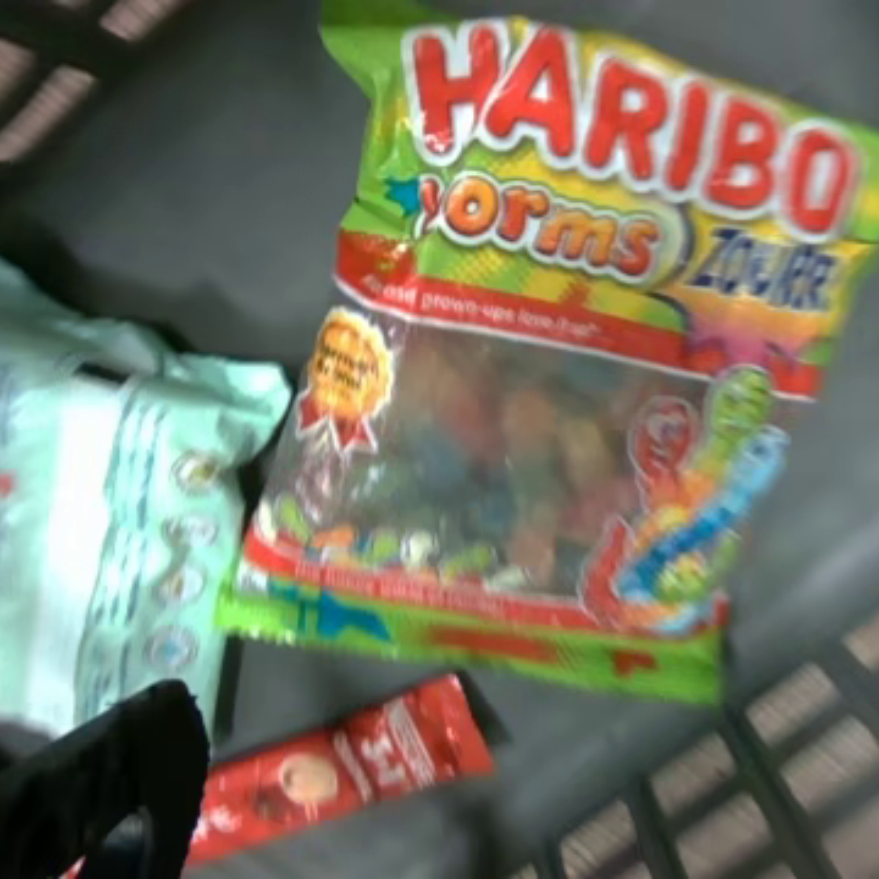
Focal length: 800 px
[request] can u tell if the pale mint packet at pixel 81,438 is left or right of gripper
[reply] left
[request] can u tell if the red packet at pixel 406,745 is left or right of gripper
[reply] left
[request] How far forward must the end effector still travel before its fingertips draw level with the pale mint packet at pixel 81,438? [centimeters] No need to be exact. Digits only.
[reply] 8
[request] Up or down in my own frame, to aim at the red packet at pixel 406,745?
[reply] down
